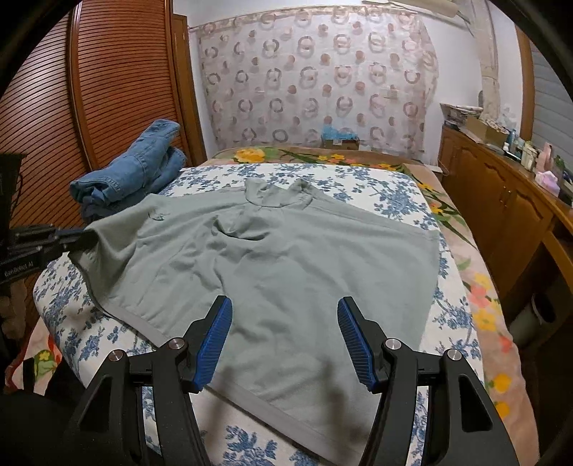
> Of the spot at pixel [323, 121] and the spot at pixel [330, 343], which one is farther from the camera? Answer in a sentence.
Out of the spot at pixel [330, 343] and the spot at pixel [323, 121], the one further from the camera is the spot at pixel [323, 121].
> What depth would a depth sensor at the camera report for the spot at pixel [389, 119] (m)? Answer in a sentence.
From the lens, the spot at pixel [389, 119] is about 1.637 m away.
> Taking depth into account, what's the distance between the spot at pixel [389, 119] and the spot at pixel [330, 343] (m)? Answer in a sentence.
The vector from the spot at pixel [389, 119] to the spot at pixel [330, 343] has a length of 2.127 m.
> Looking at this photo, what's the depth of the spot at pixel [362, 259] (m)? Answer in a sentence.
The spot at pixel [362, 259] lies at roughly 0.234 m from the camera.
